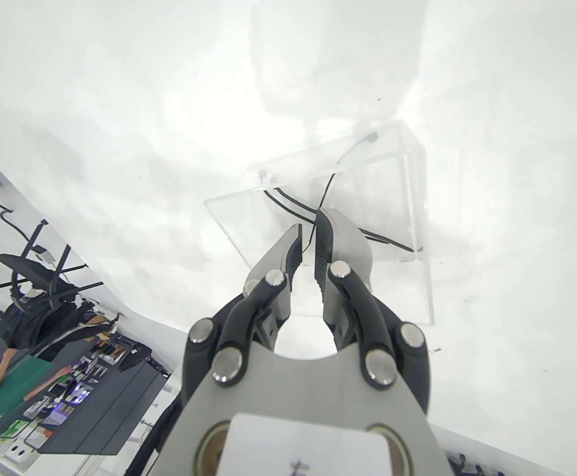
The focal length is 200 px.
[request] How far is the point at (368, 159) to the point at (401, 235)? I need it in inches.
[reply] 2.1
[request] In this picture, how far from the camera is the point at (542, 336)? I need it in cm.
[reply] 13.7
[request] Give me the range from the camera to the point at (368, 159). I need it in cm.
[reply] 10.5
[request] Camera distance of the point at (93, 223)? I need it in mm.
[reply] 228
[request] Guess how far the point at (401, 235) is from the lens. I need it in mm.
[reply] 124
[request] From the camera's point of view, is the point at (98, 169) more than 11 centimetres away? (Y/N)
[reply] Y
